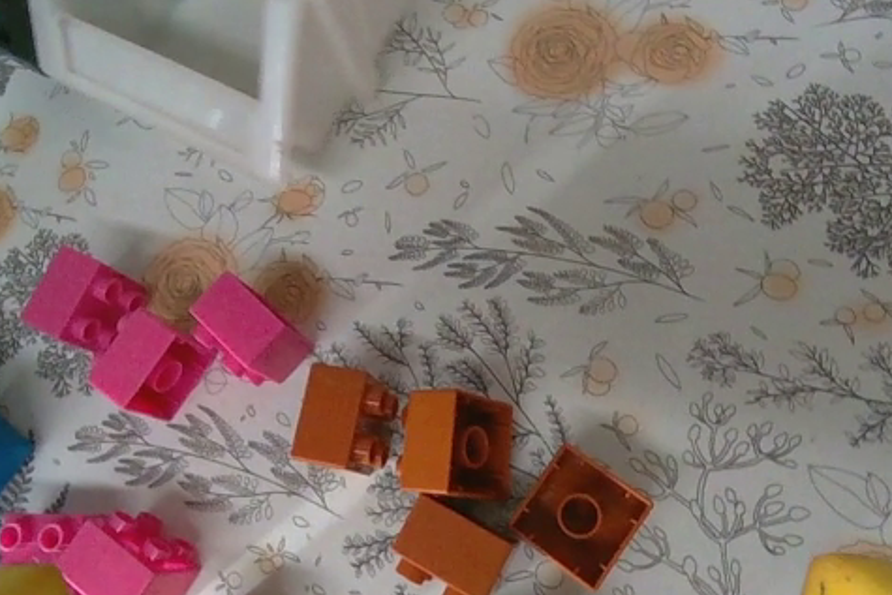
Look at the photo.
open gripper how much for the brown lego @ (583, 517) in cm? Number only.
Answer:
3.1
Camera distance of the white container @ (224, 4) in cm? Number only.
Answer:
32.3
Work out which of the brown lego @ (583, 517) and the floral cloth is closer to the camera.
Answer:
brown lego
